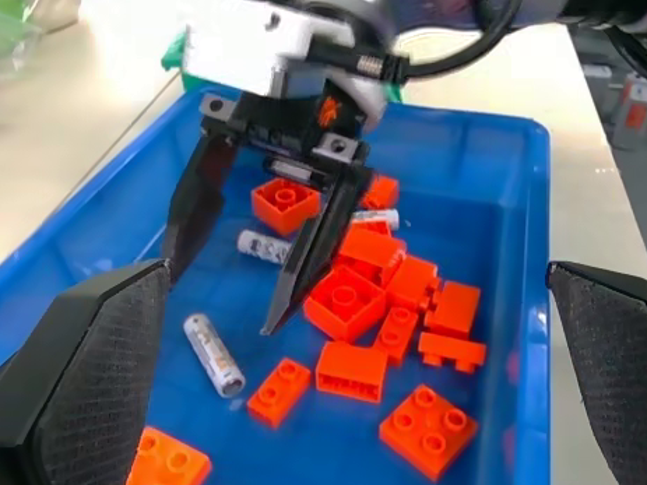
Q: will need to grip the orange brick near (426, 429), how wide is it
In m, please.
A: Probably around 0.029 m.
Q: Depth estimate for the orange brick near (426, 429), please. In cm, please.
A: Its depth is about 22.1 cm.
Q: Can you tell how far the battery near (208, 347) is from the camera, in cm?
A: Maybe 25.8 cm.
